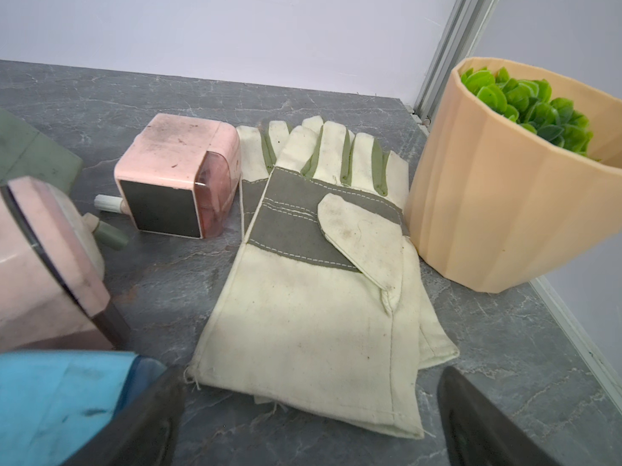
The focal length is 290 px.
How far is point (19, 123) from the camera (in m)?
0.17
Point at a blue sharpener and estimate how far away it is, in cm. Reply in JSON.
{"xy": [31, 407], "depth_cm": 8.8}
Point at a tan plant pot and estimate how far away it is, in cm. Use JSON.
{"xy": [537, 187], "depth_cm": 15.0}
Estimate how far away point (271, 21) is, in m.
0.34
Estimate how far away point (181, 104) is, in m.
0.34
